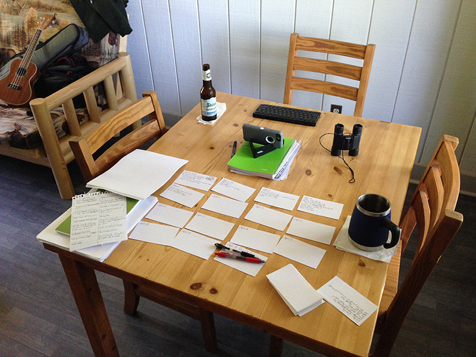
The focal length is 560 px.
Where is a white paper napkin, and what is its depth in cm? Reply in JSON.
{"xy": [354, 250], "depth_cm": 146.0}
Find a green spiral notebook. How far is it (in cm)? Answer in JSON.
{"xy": [265, 161], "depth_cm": 175.4}
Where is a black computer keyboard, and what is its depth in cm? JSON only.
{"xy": [287, 115], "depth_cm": 202.2}
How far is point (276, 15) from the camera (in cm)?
262.4
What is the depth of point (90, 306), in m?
1.643
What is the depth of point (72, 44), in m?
2.724
